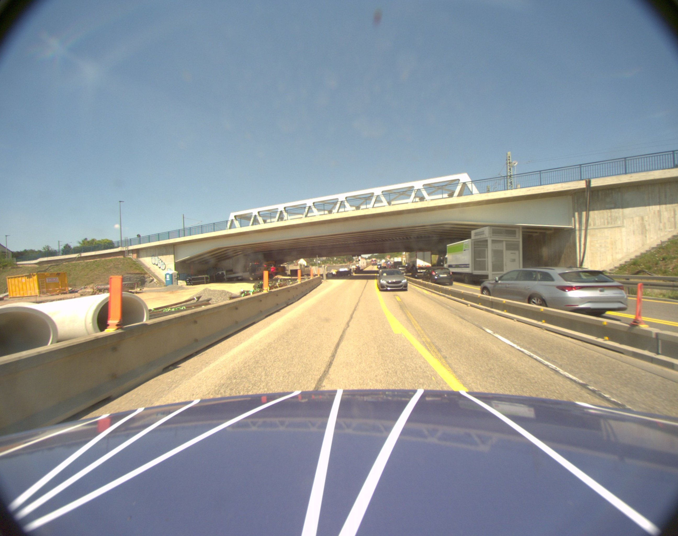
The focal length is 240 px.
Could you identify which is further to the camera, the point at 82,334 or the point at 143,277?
the point at 143,277

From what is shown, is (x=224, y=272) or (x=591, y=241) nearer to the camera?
(x=591, y=241)

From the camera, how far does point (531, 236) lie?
24.8 metres

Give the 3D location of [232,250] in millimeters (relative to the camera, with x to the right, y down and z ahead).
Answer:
(-17942, -3347, 39530)

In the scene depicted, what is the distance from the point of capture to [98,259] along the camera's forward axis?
145ft

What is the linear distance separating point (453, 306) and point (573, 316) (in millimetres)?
3883

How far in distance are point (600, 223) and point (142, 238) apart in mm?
57428

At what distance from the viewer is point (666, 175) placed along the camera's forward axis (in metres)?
16.6

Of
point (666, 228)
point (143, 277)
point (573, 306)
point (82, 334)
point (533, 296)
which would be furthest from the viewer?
point (143, 277)

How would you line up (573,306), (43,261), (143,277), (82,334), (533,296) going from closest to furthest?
(82,334)
(573,306)
(533,296)
(143,277)
(43,261)

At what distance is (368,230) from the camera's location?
2618cm

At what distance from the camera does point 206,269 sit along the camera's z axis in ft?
148

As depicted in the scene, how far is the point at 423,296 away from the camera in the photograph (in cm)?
1315

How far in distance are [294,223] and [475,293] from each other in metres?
20.7

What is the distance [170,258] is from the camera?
38.2 m

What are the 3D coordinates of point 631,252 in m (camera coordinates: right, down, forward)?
(21.98, -1.33, 17.98)

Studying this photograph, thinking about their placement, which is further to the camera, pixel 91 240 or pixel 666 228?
pixel 91 240

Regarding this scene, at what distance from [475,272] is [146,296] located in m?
28.1

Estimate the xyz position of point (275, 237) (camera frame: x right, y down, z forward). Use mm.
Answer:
(-8447, -4361, 31154)

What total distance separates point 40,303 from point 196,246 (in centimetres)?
1764

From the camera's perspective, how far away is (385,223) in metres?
25.6

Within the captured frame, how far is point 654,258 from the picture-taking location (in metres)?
15.3

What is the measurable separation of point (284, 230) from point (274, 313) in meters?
23.4
